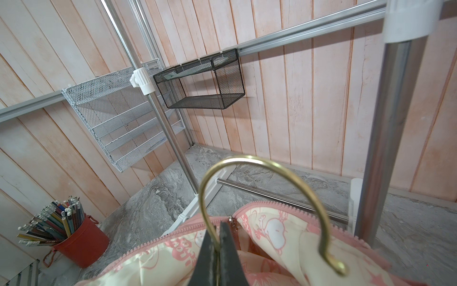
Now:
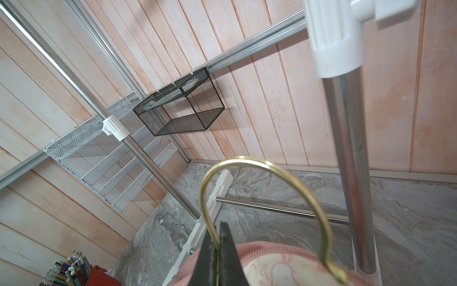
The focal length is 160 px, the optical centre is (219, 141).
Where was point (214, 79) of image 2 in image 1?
[241, 64]
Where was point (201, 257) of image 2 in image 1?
on the gripper
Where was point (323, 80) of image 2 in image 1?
[386, 46]
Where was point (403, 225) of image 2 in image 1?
[396, 234]
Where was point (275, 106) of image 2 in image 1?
[295, 103]
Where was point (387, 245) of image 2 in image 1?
[379, 249]
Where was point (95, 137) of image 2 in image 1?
[110, 94]
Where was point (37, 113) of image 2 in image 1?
[60, 55]
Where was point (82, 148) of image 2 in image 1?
[97, 99]
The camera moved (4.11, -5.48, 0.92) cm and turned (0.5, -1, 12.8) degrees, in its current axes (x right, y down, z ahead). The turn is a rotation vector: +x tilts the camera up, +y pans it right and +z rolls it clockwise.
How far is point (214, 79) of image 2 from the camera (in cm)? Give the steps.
Same point in image 1: (241, 64)
Lens distortion: small, but non-square pixels can throw off triangulation
Depth by eye: about 51.0 cm
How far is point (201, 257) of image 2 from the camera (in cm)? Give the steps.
Same point in image 1: it moves with the camera, so can't triangulate
Depth by eye: about 6.7 cm
